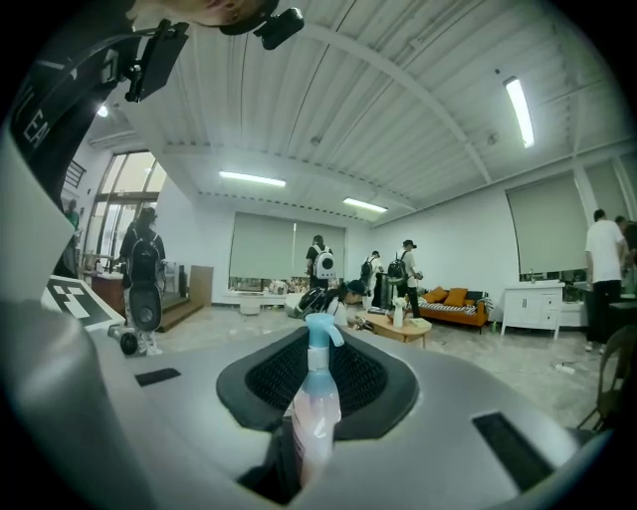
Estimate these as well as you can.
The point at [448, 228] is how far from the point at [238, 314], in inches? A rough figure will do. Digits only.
201

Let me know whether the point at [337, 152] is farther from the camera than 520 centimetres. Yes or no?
no

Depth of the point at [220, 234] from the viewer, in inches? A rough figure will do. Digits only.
139

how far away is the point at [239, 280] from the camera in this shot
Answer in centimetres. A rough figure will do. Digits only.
372

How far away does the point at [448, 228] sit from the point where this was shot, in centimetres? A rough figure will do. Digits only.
277

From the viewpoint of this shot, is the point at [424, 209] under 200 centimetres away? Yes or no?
no

